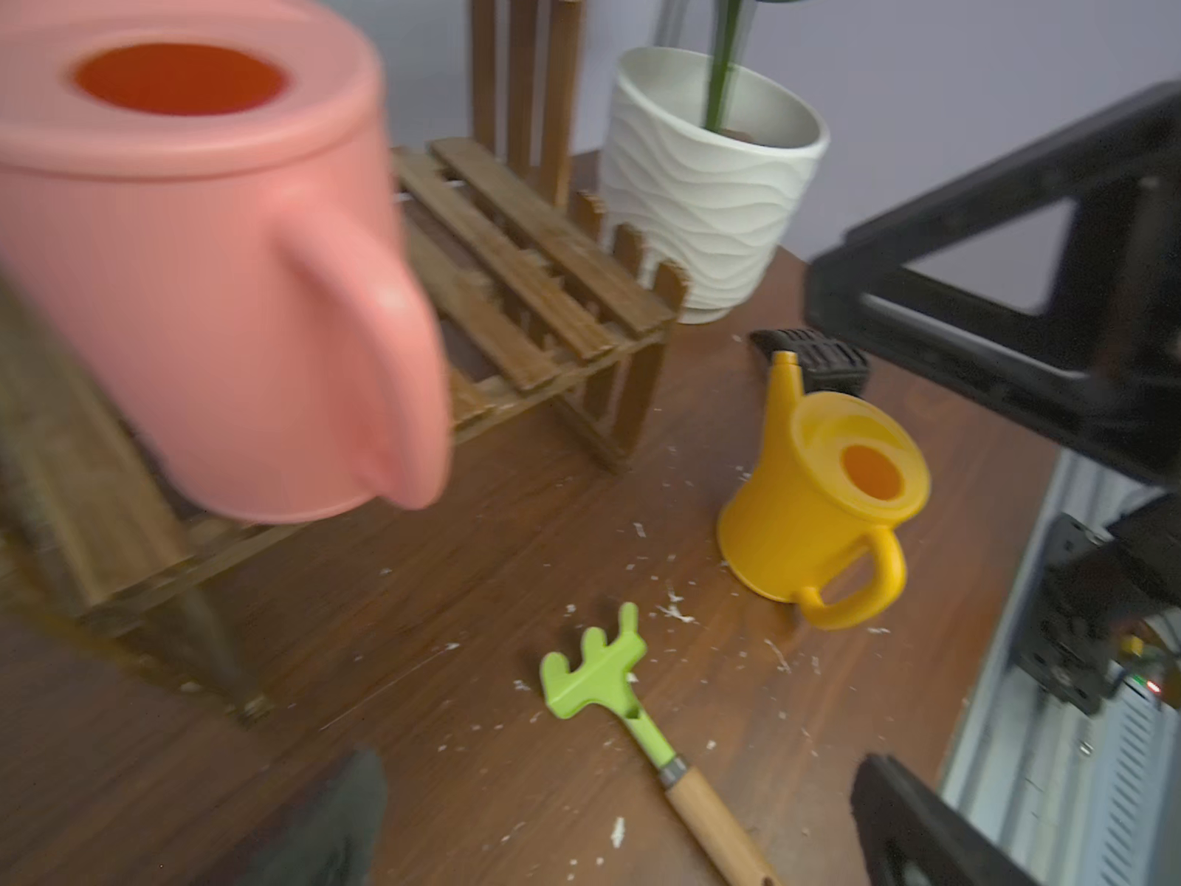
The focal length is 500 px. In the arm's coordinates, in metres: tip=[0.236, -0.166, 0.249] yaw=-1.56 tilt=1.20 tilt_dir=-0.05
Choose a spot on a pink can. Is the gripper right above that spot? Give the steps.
Pink can: pixel (156, 152)
Going straight down, the gripper lands at: (552, 861)
Offset right in the image ≈ -0.091 m
Offset up in the image ≈ 0.075 m
Image right, in the arm's axes = (cos(yaw), sin(yaw)) = (cos(-1.56), sin(-1.56)) = (0.011, -1.000)
Image up, in the arm's axes = (-sin(yaw), cos(yaw)) = (1.000, 0.011)
Move = offset right · image right + offset up · image up = -0.091 · (0.011, -1.000) + 0.075 · (1.000, 0.011) = (0.074, 0.092) m
New position = tip + move = (0.236, -0.166) + (0.074, 0.092) = (0.310, -0.074) m
Length of the move = √(0.074² + 0.092²) = 0.118 m
Lined up (within 0.02 m)? 0.118 ≥ 0.02, so no
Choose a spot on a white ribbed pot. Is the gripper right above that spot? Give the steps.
White ribbed pot: pixel (708, 192)
Going straight down, the gripper lands at: (552, 861)
Offset right in the image ≈ 0.099 m
Offset up in the image ≈ 0.433 m
Image right, in the arm's axes = (cos(yaw), sin(yaw)) = (cos(-1.56), sin(-1.56)) = (0.011, -1.000)
Image up, in the arm's axes = (-sin(yaw), cos(yaw)) = (1.000, 0.011)
Move = offset right · image right + offset up · image up = 0.099 · (0.011, -1.000) + 0.433 · (1.000, 0.011) = (0.434, -0.094) m
New position = tip + move = (0.236, -0.166) + (0.434, -0.094) = (0.670, -0.260) m
Length of the move = √(0.434² + (-0.094)²) = 0.444 m
Lined up (within 0.02 m)? 0.444 ≥ 0.02, so no
